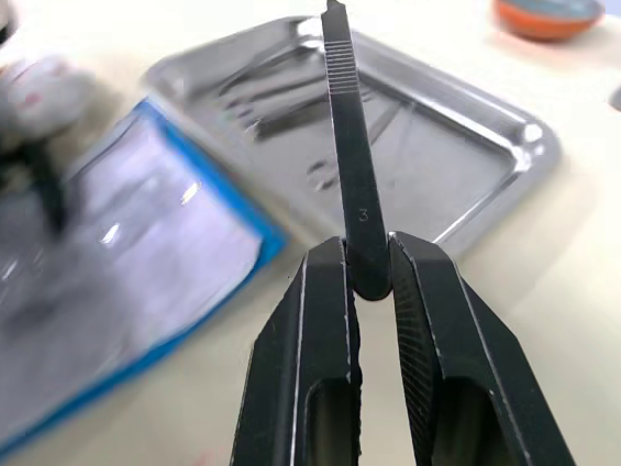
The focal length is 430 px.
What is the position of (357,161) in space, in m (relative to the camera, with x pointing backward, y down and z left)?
(-0.111, -0.019, -0.012)

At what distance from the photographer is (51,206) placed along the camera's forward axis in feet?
0.88

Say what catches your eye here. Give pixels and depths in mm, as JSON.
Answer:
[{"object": "slim flat scalpel handle", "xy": [346, 137], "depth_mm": 114}]

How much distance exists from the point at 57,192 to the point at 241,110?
157mm

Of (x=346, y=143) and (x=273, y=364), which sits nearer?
(x=273, y=364)

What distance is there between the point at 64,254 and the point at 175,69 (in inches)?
7.71

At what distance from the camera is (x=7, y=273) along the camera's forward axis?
0.25m

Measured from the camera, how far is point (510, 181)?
0.30 meters

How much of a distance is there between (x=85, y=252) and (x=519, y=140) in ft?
1.01

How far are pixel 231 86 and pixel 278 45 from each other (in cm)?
7.6

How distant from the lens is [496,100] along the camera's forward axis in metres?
0.33

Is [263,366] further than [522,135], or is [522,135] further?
[522,135]

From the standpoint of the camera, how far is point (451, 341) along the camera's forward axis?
0.06 meters

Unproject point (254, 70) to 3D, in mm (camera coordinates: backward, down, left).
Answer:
(-410, -155, 53)

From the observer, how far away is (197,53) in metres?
0.39

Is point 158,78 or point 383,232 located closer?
point 383,232

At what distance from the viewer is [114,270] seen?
0.815 feet

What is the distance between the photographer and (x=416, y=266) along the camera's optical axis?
0.251ft
